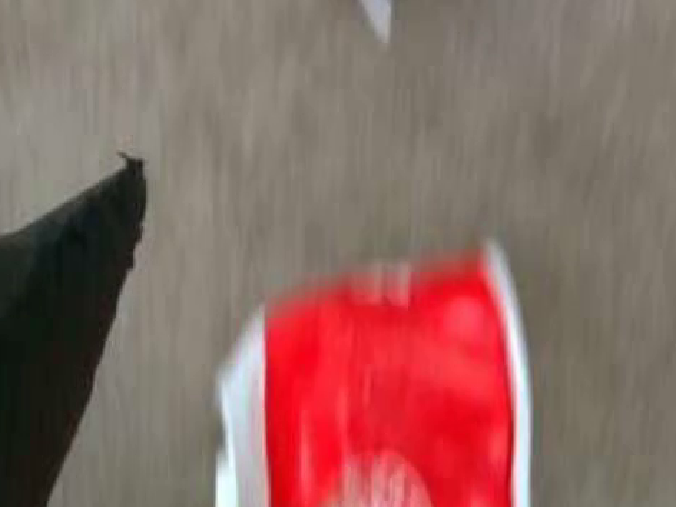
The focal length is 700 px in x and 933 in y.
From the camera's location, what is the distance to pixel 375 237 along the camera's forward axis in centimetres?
29.0

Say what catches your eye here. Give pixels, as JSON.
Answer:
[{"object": "red packet", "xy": [383, 484]}]

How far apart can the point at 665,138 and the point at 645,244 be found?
0.038 metres

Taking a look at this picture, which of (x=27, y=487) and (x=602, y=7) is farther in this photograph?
(x=602, y=7)

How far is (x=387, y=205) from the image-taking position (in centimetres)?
29.3

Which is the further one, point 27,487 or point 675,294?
point 675,294

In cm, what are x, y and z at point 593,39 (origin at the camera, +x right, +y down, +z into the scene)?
(11.5, -7.2, 30.4)

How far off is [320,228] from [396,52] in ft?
0.229

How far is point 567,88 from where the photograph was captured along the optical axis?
11.83 inches

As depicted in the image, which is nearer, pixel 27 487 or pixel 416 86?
pixel 27 487

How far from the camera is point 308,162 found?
29.9cm

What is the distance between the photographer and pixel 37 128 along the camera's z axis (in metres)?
0.309

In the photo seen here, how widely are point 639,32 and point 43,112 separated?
0.266 meters

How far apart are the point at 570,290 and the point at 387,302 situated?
7.6 cm

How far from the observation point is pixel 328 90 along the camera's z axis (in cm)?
30.6

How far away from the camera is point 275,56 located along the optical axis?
0.311 meters

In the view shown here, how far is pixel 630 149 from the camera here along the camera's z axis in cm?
29.2

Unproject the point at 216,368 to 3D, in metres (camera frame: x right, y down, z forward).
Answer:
(-0.048, 0.034, 0.282)
